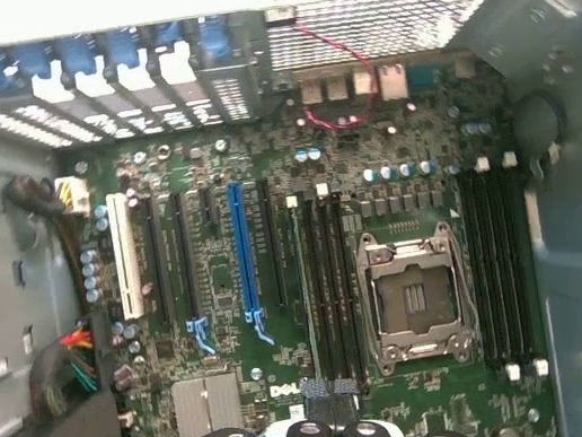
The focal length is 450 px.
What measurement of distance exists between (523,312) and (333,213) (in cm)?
15.8

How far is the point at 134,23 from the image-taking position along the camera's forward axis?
0.575 ft

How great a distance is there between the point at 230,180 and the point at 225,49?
0.127 m

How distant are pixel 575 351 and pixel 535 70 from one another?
18.6 cm

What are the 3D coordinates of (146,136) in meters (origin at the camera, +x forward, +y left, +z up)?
(0.324, 0.104, 0.059)

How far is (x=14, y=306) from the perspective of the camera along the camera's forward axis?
0.254 m

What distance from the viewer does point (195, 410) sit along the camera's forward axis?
0.311m

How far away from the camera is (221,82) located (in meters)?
0.235

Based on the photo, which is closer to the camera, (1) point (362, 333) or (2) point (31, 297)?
(2) point (31, 297)

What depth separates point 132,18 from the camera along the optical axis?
0.574ft

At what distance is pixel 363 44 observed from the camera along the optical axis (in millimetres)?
267

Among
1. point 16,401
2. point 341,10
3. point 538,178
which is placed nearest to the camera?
point 341,10

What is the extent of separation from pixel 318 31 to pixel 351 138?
0.305 ft

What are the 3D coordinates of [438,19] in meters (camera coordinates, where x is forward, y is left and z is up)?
(0.244, -0.082, 0.110)

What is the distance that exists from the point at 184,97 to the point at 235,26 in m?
0.056

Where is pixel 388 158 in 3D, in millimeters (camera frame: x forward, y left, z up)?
(325, -72, 44)

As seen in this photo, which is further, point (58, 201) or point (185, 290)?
point (185, 290)

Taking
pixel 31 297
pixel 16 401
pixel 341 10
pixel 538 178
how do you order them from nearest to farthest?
pixel 341 10, pixel 16 401, pixel 31 297, pixel 538 178

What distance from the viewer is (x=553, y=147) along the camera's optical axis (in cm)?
28.2

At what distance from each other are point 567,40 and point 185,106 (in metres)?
0.212

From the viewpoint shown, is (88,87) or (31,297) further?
(31,297)

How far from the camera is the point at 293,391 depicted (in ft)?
1.048

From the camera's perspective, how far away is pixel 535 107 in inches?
11.52
